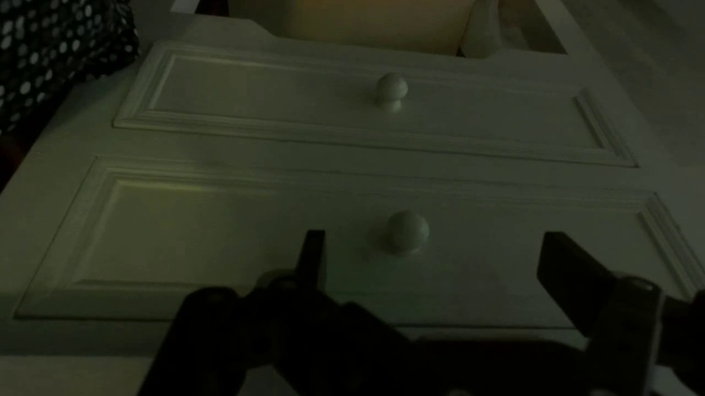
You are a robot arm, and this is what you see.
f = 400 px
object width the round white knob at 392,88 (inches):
0.7
